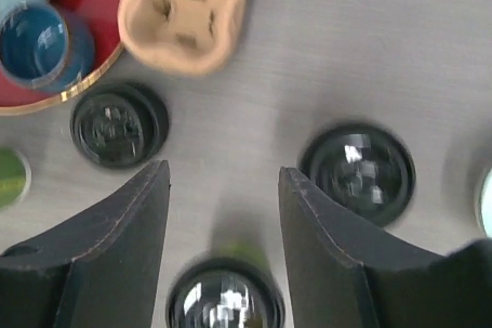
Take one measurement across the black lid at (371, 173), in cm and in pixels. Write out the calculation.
Actual span ~ 7.9 cm
Endpoints: (318, 137), (410, 199)
Span in pixels = sqrt((410 - 318)**2 + (199 - 137)**2) = 111 px
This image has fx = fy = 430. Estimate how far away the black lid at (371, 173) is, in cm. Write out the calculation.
Distance from the camera = focal length * actual span / span in pixels = 430 * 7.9 / 111 = 30.6 cm
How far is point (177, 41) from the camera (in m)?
0.396
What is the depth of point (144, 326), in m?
0.108
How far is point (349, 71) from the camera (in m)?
0.415
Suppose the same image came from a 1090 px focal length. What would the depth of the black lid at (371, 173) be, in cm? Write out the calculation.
Distance from the camera = focal length * actual span / span in pixels = 1090 * 7.9 / 111 = 77.6 cm
